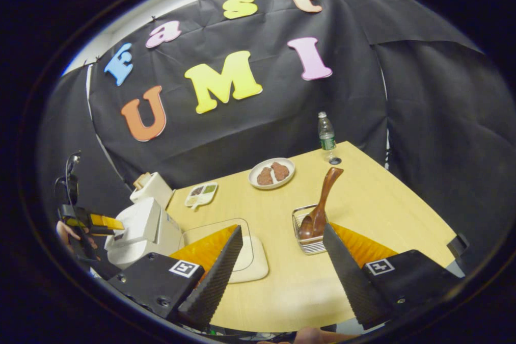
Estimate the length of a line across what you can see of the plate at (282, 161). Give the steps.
Actual size: about 20.1 cm
Opposite edges: (248, 179), (294, 168)
Size in pixels = sqrt((294 - 248)^2 + (179 - 168)^2) = 47 px
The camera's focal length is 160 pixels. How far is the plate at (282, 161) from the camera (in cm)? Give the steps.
Distance from the camera = focal length * actual size / size in pixels = 160 * 20.1 / 47 = 68.4 cm
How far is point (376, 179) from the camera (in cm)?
48.8
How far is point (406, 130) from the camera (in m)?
0.725
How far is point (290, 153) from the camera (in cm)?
90.2
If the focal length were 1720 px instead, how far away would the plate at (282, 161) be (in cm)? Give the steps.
Distance from the camera = focal length * actual size / size in pixels = 1720 * 20.1 / 47 = 735.6 cm
